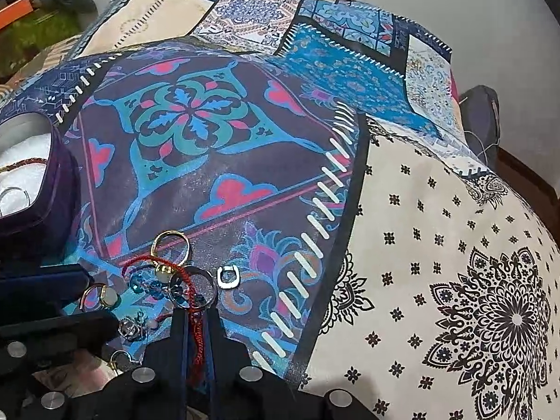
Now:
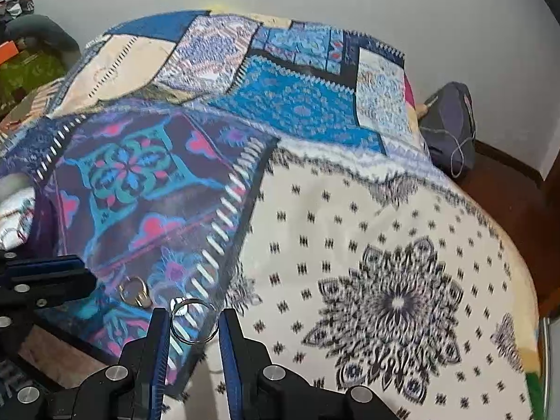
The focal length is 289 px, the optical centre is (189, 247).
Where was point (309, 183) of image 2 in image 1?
[415, 164]
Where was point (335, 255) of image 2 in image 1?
[446, 255]
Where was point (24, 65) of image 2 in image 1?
[38, 23]
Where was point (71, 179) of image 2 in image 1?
[104, 123]
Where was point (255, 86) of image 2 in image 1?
[304, 54]
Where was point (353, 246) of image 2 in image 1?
[463, 247]
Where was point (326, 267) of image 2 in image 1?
[436, 269]
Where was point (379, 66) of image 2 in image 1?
[428, 55]
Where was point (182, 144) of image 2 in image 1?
[259, 93]
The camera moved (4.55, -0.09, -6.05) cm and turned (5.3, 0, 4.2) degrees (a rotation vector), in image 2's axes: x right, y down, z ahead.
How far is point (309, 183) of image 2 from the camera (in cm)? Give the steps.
Match in image 1: (415, 164)
Lens distortion: too large to triangulate
Estimated depth ~ 19.4 cm
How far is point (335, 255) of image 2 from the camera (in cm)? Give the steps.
Match in image 1: (446, 255)
Lens distortion: too large to triangulate
Estimated depth ~ 17.1 cm
